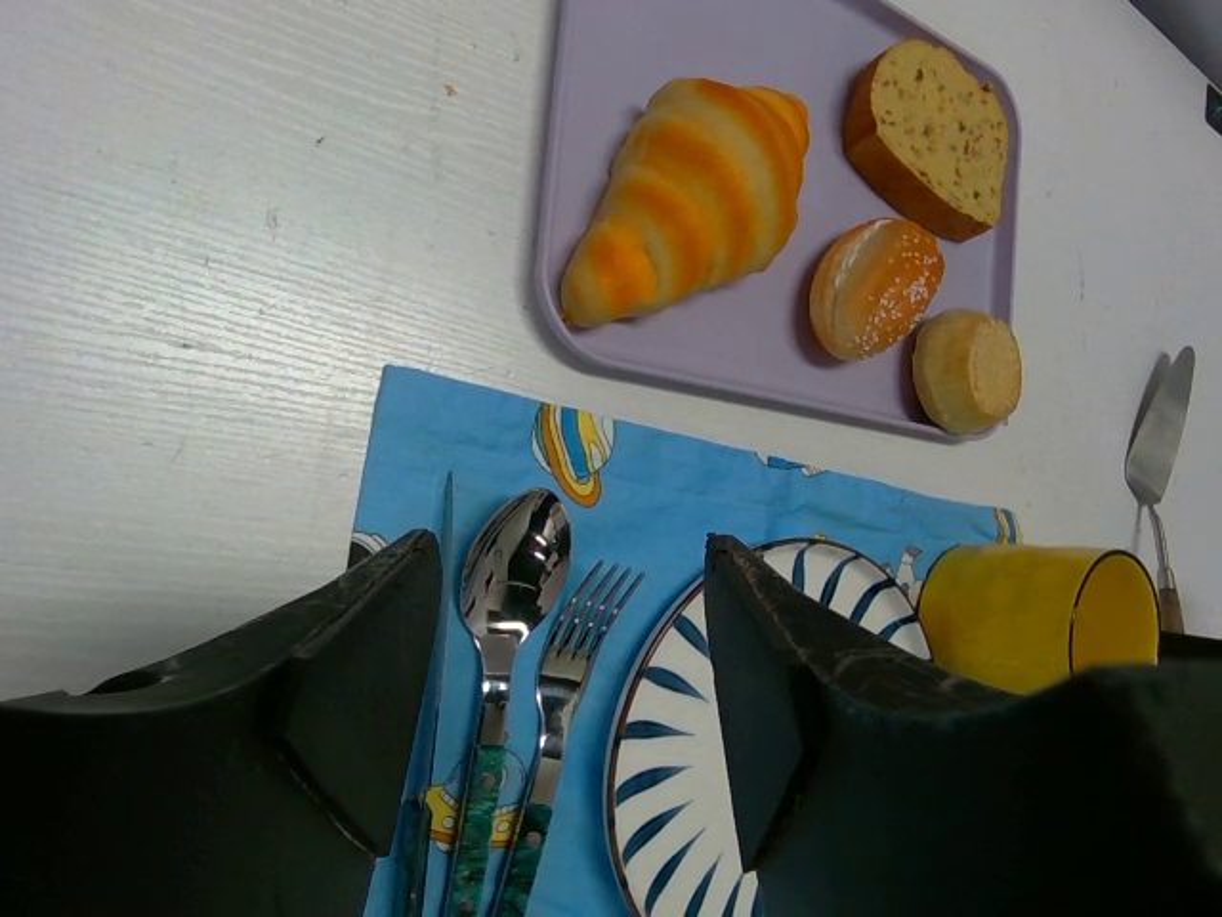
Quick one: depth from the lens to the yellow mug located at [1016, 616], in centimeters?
Roughly 36.3 centimeters.
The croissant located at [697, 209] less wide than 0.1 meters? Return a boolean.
true
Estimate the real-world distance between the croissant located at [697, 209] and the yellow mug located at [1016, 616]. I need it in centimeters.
Somewhere around 25.1 centimeters.
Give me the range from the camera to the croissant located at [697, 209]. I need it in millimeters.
The camera is 287 millimeters from the croissant located at [697, 209].
